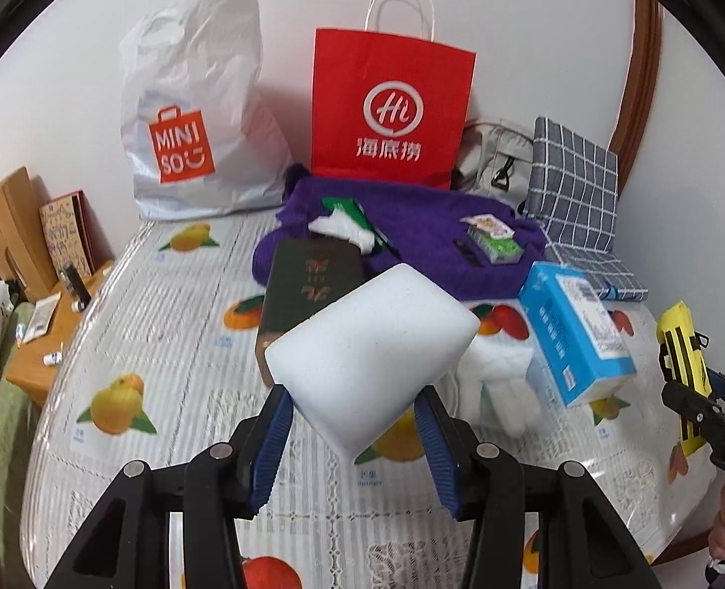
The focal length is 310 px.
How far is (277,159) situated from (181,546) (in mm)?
452

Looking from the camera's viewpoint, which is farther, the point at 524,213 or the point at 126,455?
the point at 524,213

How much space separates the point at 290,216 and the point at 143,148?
23.8 cm

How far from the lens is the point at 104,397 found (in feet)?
0.619

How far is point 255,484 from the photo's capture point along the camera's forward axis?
64 mm

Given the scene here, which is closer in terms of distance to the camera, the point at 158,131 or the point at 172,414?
the point at 172,414

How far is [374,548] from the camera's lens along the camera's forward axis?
150 mm

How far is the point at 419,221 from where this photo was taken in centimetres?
44.0

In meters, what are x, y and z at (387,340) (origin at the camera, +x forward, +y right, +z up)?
(0.119, 0.010, -0.018)

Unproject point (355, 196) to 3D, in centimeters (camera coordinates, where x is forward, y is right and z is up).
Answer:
(44.9, -1.0, 14.9)

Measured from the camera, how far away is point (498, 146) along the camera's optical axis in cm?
43.5

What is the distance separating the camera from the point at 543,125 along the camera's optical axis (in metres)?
0.366

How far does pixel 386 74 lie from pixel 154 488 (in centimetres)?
46.4

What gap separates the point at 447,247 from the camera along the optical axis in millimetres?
395

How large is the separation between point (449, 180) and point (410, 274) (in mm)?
390

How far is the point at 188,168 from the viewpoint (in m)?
0.318

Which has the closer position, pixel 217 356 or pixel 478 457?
pixel 478 457
